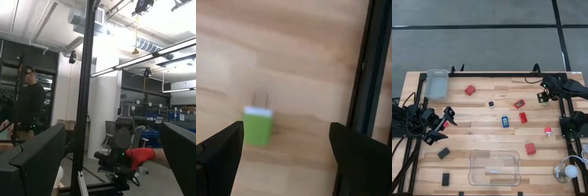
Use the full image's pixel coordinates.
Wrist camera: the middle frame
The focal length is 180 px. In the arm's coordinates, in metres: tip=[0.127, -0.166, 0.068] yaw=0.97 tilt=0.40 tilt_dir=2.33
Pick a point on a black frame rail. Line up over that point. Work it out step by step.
Black frame rail: at (368, 81)
Where the gripper would land: (272, 118)
Gap right in the image ≈ 0.105 m
Gap up in the image ≈ 0.040 m
Image right, in the arm's axes = (cos(yaw), sin(yaw)) = (cos(0.97), sin(0.97)) = (0.565, 0.825)
Image up, in the arm's axes = (-sin(yaw), cos(yaw)) = (-0.825, 0.565)
Move = gap right · image right + gap up · image up = 0.105 · (0.565, 0.825) + 0.040 · (-0.825, 0.565) = (0.026, 0.109) m
Target = tip + move = (0.127, -0.166) + (0.026, 0.109) = (0.153, -0.057) m
Distance to move = √(0.026² + 0.109²) = 0.112 m
Lined up to begin with (within 0.02 m)? 0.112 ≥ 0.02, so no
